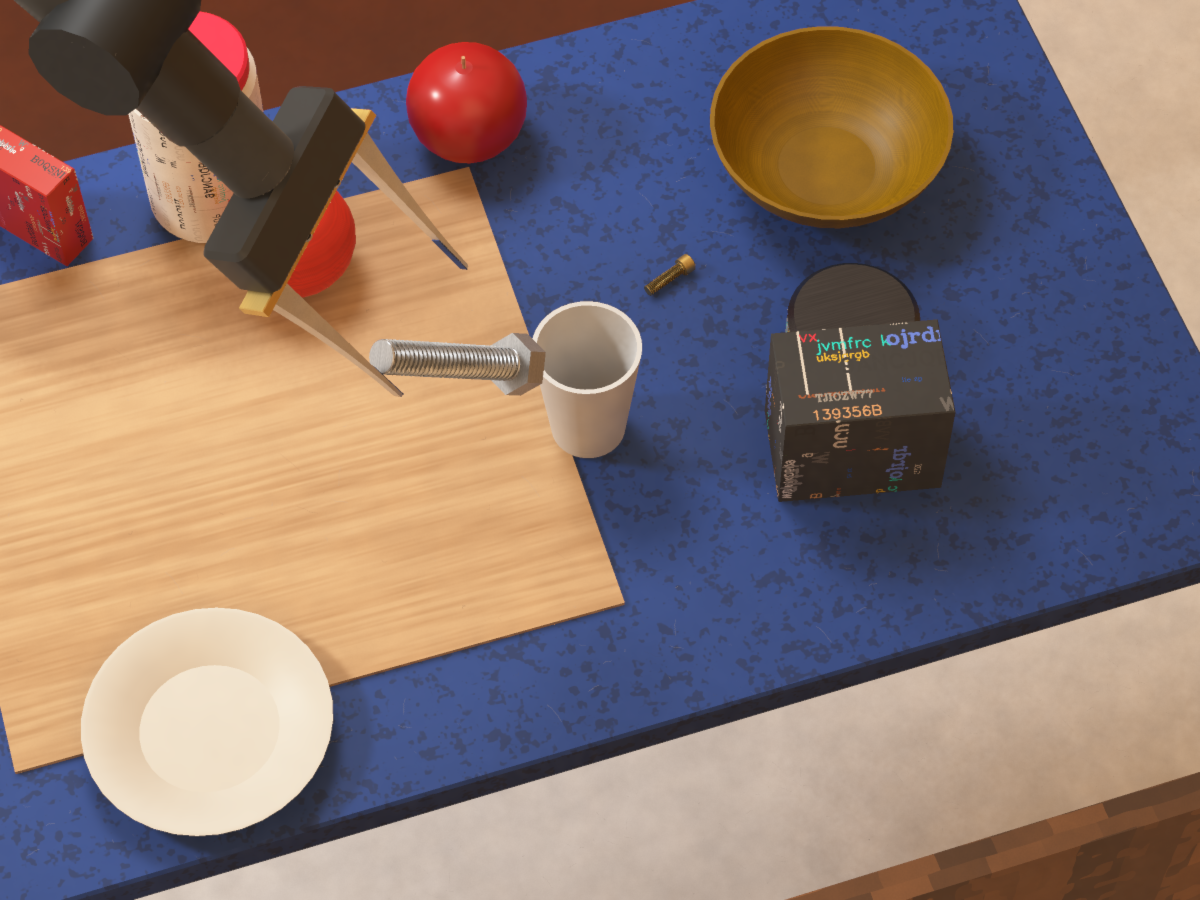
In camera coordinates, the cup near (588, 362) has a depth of 1.78 metres.
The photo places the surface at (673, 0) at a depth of 2.50 metres.
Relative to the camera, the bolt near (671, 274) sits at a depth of 1.85 metres.
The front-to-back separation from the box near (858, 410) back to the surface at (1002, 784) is 0.98 metres.
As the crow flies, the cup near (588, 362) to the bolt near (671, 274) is 0.11 metres.
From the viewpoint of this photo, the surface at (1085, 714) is 2.72 metres away.
